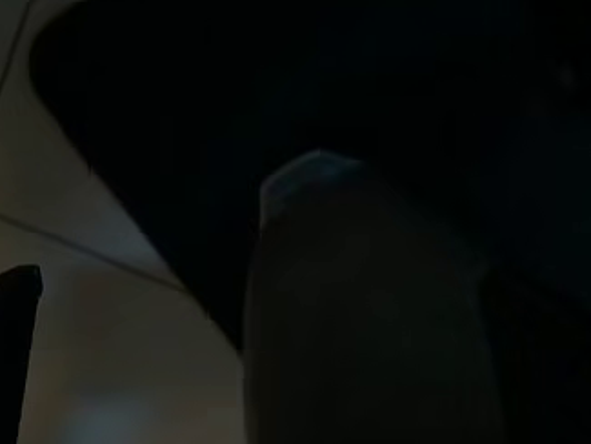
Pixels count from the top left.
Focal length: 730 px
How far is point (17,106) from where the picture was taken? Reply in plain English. From the viewpoint of this photo, point (17,106) is 20.6 inches away.
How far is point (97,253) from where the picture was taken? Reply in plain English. From the viewpoint of this photo, point (97,253) is 21.9 inches away.
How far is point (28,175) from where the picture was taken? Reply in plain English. From the viewpoint of this photo, point (28,175) is 21.0 inches away.
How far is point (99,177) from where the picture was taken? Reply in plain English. From the viewpoint of this photo, point (99,177) is 21.3 inches away.
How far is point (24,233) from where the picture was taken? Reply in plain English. From the viewpoint of this photo, point (24,233) is 21.5 inches away.
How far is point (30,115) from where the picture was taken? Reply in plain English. From the viewpoint of this photo, point (30,115) is 20.6 inches away.
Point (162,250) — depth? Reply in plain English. The distance from the camera to point (162,250) is 22.1 inches.
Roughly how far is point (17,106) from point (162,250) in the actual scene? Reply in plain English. A string stretched from point (17,106) to point (162,250) would measure 6.1 inches.
